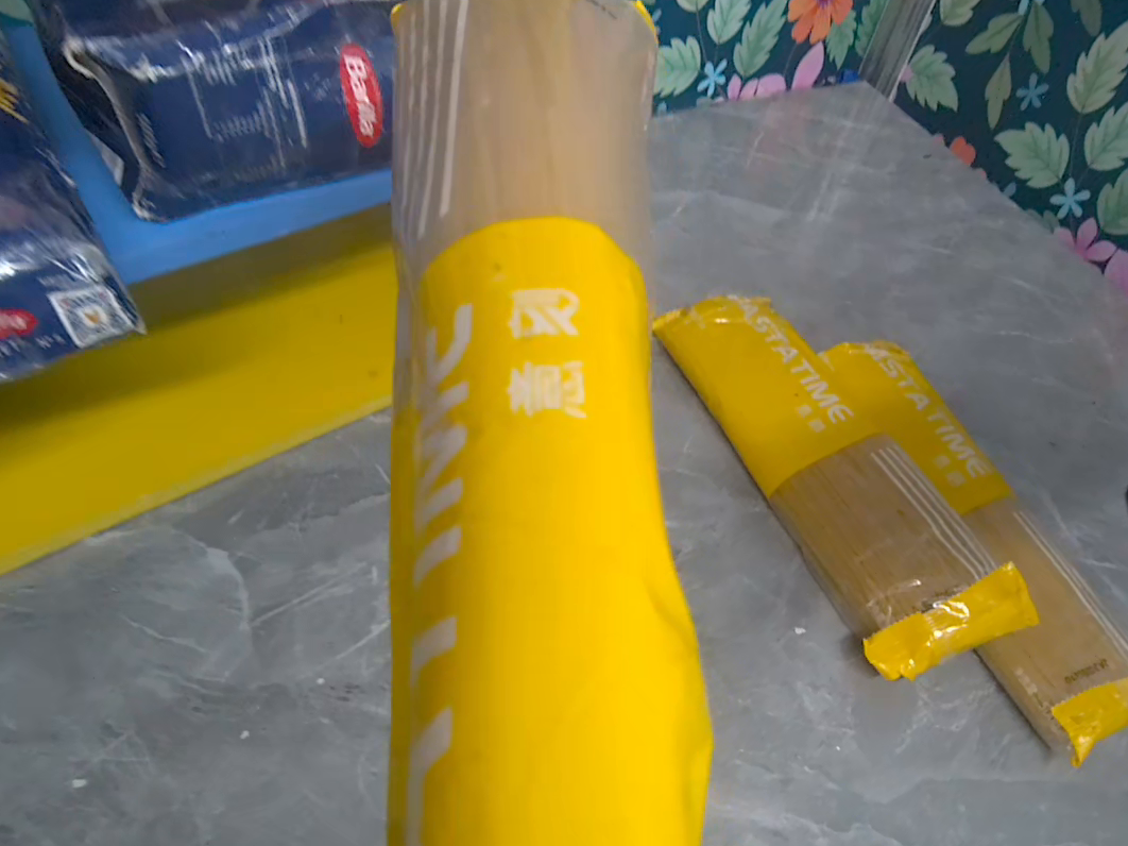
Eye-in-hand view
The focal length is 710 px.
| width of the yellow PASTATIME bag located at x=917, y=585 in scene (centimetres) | 8.0 |
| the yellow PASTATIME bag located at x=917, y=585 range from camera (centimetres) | 37.7 |
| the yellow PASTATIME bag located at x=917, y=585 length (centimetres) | 25.7 |
